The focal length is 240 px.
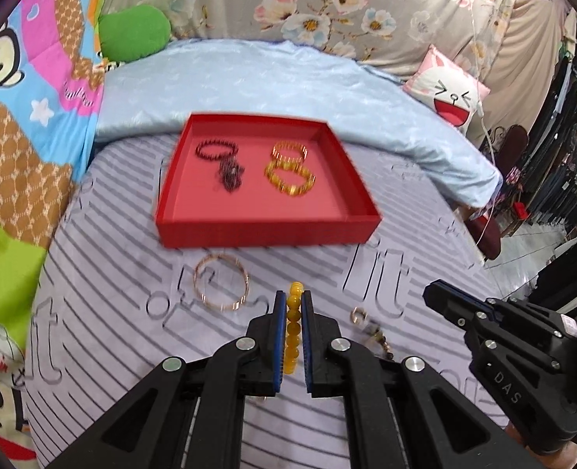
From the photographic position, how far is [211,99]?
40.4 cm

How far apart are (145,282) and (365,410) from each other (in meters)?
0.233

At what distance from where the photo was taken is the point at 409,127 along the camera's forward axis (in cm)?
55.6

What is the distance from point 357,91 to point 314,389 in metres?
0.796

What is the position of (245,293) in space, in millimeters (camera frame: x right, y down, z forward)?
(-42, 58, 229)

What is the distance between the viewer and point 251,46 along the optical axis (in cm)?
75.6

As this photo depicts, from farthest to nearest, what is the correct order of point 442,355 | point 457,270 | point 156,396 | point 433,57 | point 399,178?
point 433,57 > point 399,178 > point 457,270 > point 442,355 > point 156,396

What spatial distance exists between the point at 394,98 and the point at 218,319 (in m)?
0.929

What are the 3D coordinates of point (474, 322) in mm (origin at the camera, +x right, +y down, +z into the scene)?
(109, 52, 103)

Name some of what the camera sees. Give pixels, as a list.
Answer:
- yellow bead bracelet (293, 329)
- thin rose-gold bangle (221, 284)

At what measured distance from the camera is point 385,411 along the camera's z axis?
0.151 ft

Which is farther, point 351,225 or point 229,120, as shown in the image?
point 229,120

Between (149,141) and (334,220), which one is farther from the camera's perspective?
(149,141)

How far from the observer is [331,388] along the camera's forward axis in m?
0.064

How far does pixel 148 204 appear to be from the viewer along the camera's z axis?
27.0 centimetres

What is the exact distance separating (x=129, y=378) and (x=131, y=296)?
3.29 inches

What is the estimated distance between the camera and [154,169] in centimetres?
31.0

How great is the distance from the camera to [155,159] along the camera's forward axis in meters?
0.324
